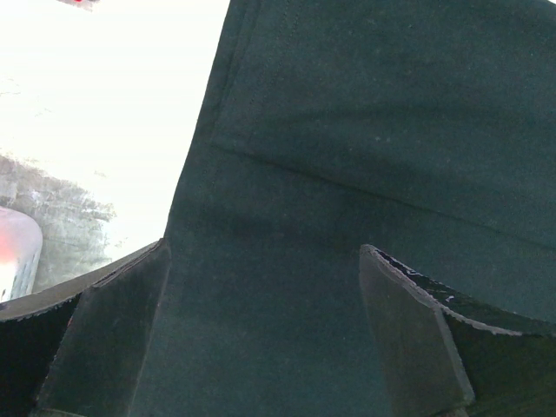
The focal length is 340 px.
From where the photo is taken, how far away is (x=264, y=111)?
0.211 m

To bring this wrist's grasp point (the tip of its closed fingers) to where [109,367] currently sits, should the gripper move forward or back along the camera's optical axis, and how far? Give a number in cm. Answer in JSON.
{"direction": "back", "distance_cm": 5.3}

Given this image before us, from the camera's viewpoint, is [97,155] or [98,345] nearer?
[98,345]

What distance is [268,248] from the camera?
233mm

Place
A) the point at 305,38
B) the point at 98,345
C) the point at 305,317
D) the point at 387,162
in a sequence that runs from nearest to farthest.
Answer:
the point at 98,345 → the point at 305,38 → the point at 387,162 → the point at 305,317

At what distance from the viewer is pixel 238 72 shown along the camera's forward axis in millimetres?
205

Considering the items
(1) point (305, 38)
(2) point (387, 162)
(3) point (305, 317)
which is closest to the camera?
(1) point (305, 38)

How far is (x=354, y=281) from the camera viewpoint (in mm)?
242

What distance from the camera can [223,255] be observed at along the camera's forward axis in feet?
0.760

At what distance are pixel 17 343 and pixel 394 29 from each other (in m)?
0.229

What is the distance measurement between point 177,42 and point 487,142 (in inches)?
8.19

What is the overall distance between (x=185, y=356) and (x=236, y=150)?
154 mm

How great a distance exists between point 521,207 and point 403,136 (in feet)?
0.335

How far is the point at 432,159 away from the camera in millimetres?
224

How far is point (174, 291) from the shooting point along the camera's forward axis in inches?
9.27

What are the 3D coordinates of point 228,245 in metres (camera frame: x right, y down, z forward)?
(-0.033, 0.023, 0.230)

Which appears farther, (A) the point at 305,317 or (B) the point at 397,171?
(A) the point at 305,317

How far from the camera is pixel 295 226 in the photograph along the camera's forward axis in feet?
0.755

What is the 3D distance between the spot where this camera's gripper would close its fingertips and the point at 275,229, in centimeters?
8.1

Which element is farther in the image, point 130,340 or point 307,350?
point 307,350

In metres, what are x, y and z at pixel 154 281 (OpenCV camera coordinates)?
(-0.047, 0.027, 0.130)

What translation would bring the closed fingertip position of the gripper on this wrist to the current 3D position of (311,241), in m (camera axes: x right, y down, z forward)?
(0.030, 0.004, 0.084)

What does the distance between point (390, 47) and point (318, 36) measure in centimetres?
4.5

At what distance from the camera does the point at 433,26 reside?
20.5cm

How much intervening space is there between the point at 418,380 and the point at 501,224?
200 mm

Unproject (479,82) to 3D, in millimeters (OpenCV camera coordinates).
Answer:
(129, -81, 214)

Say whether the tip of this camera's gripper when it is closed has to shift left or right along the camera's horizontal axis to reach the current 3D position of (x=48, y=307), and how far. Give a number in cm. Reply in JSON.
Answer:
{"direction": "left", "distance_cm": 4.6}
